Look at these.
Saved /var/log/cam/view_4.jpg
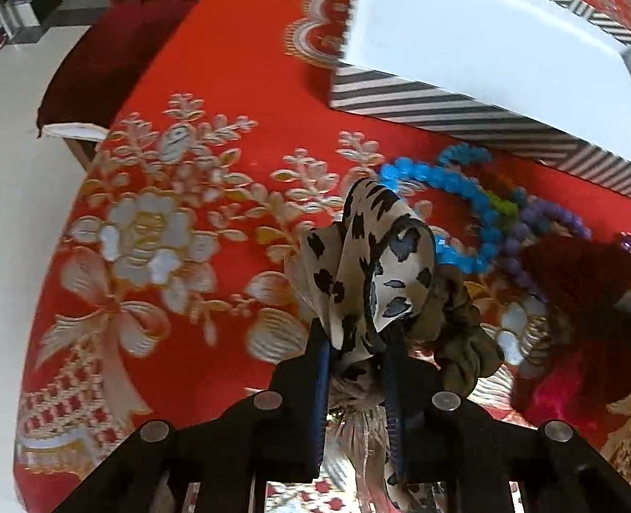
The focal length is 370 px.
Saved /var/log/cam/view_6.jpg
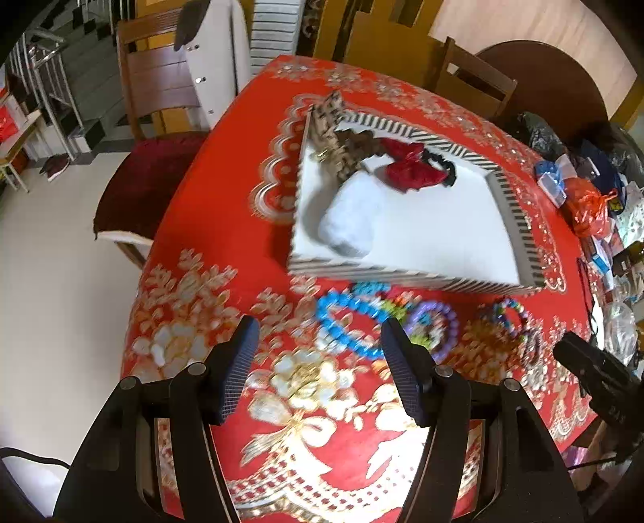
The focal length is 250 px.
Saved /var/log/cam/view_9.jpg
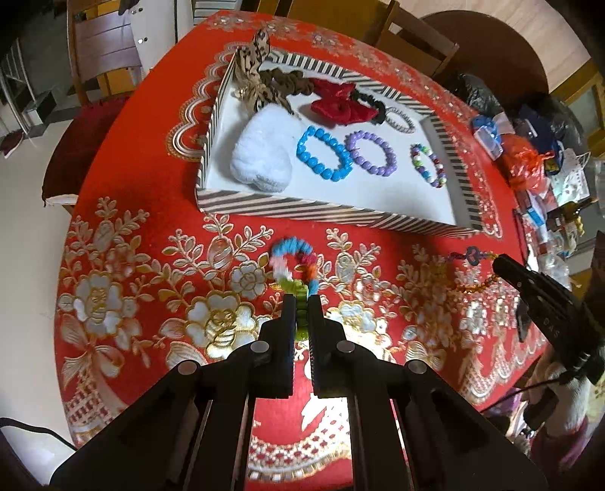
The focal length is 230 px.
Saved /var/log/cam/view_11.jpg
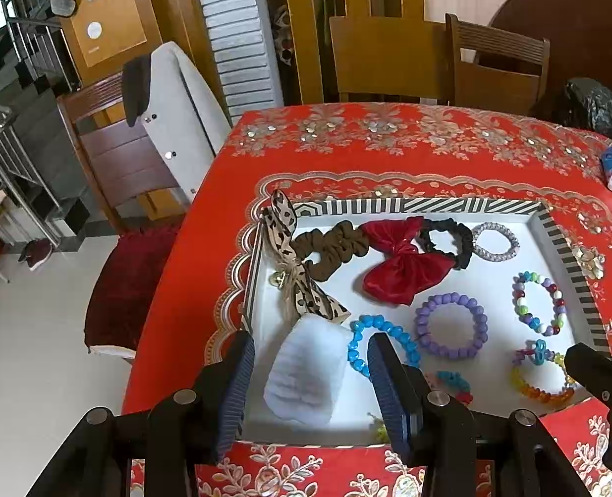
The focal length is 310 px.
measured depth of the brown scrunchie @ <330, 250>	289 mm
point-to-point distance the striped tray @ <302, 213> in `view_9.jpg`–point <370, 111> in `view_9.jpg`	173 mm
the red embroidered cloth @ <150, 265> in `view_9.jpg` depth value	146 mm
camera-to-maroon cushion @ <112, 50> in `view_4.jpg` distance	595 mm
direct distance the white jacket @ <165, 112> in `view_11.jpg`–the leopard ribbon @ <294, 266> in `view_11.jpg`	657 mm
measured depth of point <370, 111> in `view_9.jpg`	239 mm
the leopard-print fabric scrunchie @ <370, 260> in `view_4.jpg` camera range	97 mm
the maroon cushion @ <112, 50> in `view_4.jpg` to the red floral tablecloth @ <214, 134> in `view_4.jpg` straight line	658 mm
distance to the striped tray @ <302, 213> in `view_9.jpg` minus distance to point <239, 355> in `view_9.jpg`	105 mm
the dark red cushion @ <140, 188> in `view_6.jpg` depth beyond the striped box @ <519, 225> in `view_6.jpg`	284 mm
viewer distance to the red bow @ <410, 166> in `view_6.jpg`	273 mm
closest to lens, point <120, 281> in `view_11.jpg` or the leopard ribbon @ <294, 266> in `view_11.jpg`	the leopard ribbon @ <294, 266> in `view_11.jpg`
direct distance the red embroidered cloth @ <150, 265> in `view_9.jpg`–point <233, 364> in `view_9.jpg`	120 mm
